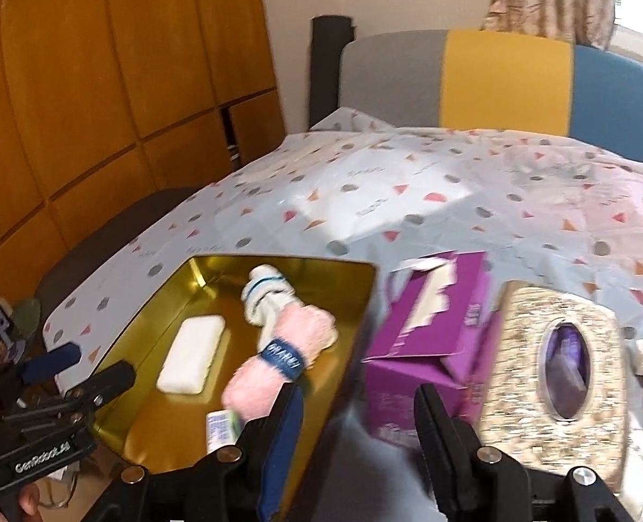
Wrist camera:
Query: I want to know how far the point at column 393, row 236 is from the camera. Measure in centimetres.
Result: 48.9
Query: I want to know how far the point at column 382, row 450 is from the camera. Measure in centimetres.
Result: 23.9
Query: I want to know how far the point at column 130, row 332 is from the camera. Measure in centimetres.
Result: 35.5
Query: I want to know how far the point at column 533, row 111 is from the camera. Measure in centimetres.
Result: 71.1
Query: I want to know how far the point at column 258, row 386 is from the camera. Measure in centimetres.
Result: 26.2
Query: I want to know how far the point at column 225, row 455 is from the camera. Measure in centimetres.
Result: 7.4
